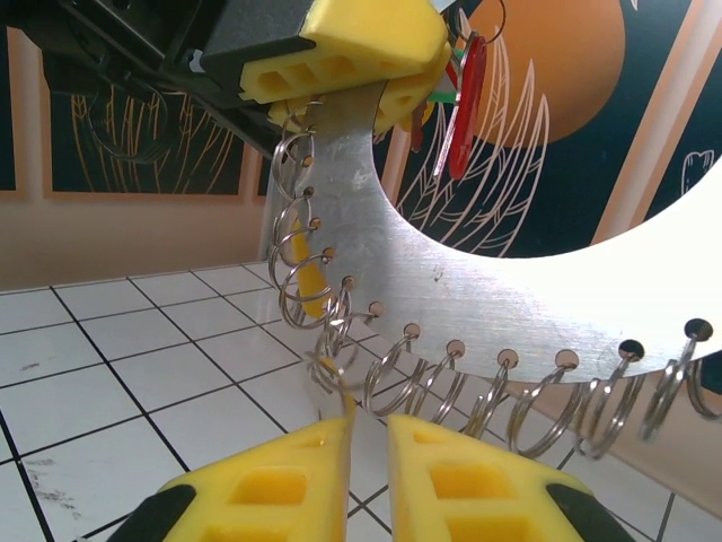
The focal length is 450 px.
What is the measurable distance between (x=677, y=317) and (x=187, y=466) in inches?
15.60

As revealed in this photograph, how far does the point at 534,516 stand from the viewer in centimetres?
5.6

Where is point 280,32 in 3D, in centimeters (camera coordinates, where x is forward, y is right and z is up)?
(12.0, -2.2, 6.6)

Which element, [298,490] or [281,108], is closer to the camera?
[298,490]

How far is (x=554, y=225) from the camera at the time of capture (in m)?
0.580

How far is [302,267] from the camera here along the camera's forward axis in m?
0.127

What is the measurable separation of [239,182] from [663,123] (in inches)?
26.66

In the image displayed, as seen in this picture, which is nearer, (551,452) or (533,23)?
(551,452)

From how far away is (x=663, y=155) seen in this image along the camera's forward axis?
492 mm

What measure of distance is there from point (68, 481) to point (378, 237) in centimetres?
36.6

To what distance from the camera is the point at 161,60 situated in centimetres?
14.5

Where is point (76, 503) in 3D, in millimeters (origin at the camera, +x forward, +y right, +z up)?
(328, -212, -169)

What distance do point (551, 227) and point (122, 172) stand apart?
642mm

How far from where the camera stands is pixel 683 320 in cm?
8.0

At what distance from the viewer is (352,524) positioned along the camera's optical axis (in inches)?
14.26

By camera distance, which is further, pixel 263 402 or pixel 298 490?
pixel 263 402

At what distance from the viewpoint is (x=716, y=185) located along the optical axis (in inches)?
3.27
